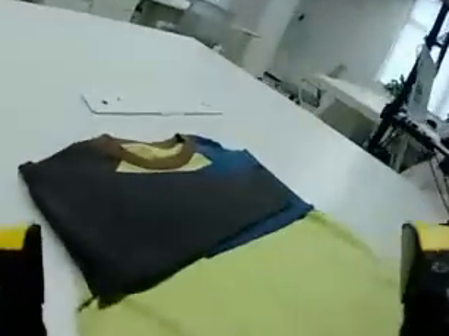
The depth of point x=410, y=218 is 57.6cm.
From where the picture was taken, point x=174, y=132 is about 47.1cm away.
As the crow flies, point x=434, y=217 to point x=174, y=132 is 66.9cm.
